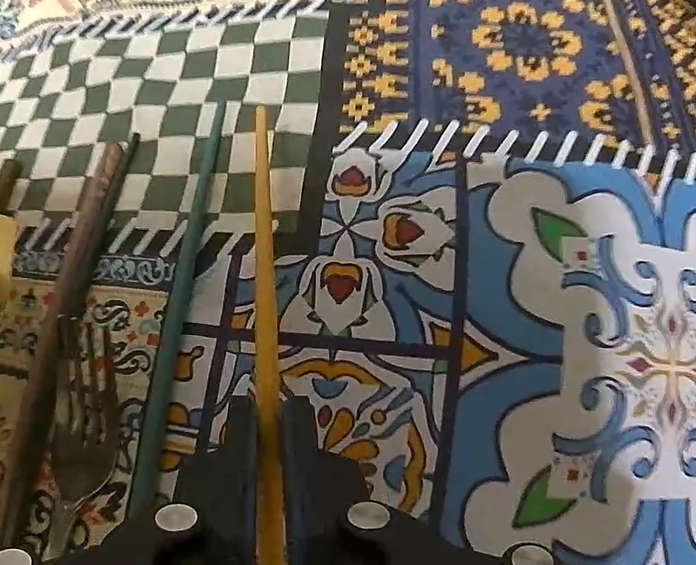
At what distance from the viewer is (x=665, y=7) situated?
0.178 m

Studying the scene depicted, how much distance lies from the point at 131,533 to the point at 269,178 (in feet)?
0.400

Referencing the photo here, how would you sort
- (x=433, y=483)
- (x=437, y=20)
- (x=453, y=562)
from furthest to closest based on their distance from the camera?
1. (x=437, y=20)
2. (x=433, y=483)
3. (x=453, y=562)

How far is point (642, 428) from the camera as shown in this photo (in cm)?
12.8

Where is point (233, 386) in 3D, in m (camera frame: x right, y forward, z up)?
(-0.033, 0.147, -0.030)

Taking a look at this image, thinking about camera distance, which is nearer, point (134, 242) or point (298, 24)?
point (134, 242)

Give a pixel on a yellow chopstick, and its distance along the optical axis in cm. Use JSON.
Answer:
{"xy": [264, 267], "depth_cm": 13.7}

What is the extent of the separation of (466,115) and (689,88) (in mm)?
98

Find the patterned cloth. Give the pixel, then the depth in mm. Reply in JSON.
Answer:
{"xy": [675, 336], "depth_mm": 135}

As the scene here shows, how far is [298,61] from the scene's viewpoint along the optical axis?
0.183 metres

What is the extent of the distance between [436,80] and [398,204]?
52mm

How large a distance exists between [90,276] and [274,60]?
0.104m

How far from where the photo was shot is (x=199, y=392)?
147mm

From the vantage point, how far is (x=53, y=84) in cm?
19.9

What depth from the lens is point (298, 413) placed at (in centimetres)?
10.8

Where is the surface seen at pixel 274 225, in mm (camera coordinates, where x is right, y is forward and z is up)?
(-23, 161, 18)

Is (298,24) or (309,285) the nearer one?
(309,285)

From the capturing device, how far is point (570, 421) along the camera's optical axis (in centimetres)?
13.2

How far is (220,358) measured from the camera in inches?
5.90
